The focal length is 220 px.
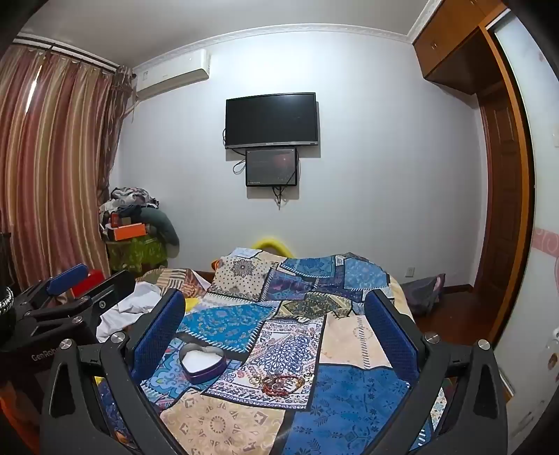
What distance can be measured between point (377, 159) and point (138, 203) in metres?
2.04

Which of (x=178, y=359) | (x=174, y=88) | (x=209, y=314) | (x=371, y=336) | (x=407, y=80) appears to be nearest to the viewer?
(x=178, y=359)

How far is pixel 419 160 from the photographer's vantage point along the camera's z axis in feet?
4.71

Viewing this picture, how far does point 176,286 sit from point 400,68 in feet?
8.31

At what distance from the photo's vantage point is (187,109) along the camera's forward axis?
5.552ft

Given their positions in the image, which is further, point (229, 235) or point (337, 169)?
point (229, 235)

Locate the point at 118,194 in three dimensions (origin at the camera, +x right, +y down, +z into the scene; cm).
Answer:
(-142.9, -34.0, 161.2)

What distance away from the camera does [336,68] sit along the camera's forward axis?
1.41 meters

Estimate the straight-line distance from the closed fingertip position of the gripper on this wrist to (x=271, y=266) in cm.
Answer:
84.3

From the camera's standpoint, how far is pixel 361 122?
1473 millimetres

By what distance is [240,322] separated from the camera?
0.55 metres

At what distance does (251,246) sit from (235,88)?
55.74 inches

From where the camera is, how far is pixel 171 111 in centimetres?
172.3

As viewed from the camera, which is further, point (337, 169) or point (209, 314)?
point (337, 169)

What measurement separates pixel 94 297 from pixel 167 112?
88.33 inches

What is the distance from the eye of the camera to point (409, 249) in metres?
1.60

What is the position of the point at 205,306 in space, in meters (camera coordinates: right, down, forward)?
(-0.256, 0.290, 0.773)

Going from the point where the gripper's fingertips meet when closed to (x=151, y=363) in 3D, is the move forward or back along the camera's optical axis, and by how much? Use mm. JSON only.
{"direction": "back", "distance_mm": 61}

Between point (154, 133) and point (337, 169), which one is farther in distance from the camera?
point (154, 133)

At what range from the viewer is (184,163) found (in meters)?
1.79

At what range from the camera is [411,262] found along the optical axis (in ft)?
5.30

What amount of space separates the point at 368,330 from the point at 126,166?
2532 mm

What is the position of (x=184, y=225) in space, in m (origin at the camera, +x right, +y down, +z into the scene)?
(-0.814, -0.058, 1.894)

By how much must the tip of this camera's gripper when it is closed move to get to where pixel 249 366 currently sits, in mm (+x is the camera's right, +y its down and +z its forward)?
(-44, 221, 223)

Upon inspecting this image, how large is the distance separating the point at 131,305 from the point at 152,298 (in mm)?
201

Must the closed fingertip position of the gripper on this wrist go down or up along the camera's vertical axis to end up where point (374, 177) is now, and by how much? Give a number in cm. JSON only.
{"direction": "up", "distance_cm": 46.3}

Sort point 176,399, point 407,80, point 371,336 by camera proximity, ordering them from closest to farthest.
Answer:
point 176,399, point 371,336, point 407,80
